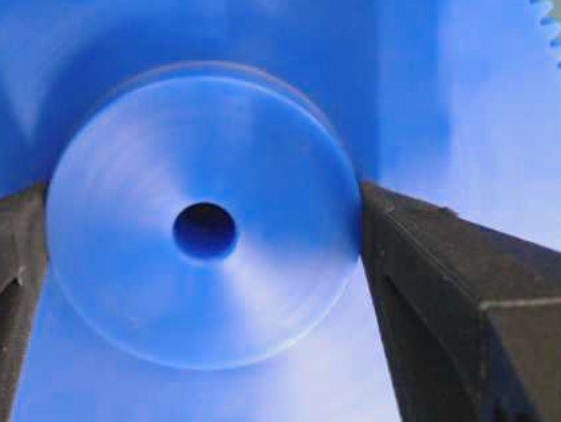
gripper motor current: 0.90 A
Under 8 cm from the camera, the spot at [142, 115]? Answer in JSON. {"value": false}
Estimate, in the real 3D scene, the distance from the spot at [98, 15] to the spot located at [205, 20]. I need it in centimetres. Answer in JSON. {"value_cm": 2.0}
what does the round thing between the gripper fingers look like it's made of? smooth plastic
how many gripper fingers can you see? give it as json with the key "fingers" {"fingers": 2}
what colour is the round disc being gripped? the disc is blue.
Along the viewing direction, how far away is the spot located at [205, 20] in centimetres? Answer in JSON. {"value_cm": 15.5}
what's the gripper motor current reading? 0.90 A
